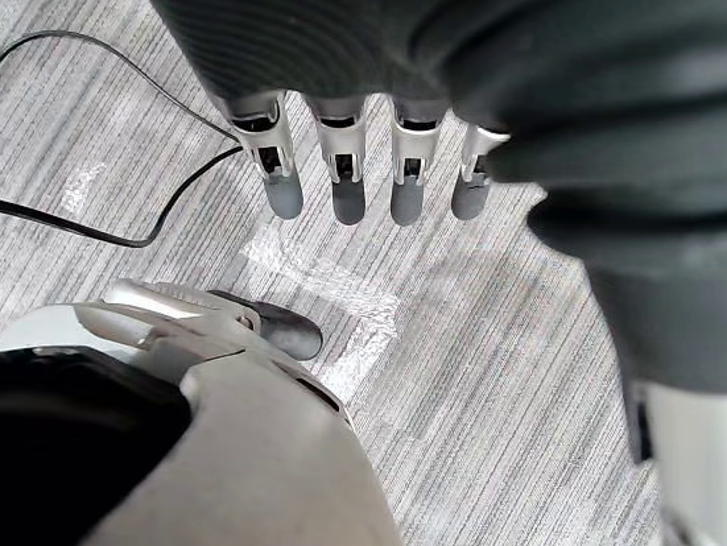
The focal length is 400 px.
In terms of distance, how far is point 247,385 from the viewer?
0.503ft

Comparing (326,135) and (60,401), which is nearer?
(60,401)

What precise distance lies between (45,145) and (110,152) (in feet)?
0.272

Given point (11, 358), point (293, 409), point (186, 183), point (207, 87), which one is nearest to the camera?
point (207, 87)

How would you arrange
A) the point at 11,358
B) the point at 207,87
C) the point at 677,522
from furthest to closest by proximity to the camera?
the point at 11,358, the point at 207,87, the point at 677,522

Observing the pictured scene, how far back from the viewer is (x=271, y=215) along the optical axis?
0.571 m

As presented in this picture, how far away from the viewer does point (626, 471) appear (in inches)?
25.39

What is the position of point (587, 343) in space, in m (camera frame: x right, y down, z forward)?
(0.360, 0.114, 0.623)

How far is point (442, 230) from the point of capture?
592 mm

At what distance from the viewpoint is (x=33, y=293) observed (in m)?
0.551

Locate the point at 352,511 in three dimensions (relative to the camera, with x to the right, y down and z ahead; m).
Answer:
(-0.003, 0.078, 0.128)

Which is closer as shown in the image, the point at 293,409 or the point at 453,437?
the point at 293,409

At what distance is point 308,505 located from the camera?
114 mm

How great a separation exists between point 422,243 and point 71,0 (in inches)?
22.93

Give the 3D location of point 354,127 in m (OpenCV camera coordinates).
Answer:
(-0.003, -0.048, 0.132)

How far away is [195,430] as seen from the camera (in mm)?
116

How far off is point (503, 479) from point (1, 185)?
33.08 inches

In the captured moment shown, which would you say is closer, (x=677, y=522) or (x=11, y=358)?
(x=677, y=522)

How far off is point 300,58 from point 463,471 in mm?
660

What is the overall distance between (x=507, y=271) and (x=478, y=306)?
2.81 inches

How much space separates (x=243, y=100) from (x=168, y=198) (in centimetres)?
52.9

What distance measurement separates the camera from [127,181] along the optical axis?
56.0 cm

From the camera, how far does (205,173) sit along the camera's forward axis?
56.2 centimetres
